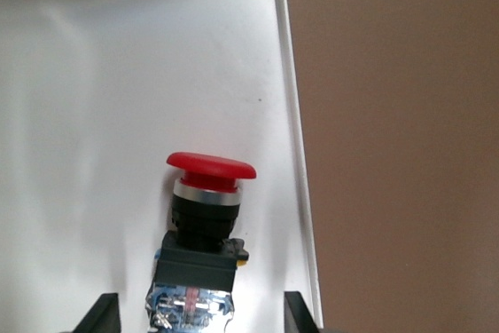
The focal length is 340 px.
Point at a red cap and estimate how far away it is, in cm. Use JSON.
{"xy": [208, 172], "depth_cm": 14.3}
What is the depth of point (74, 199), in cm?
16.7
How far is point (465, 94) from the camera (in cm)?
32.6
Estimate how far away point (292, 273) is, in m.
0.173
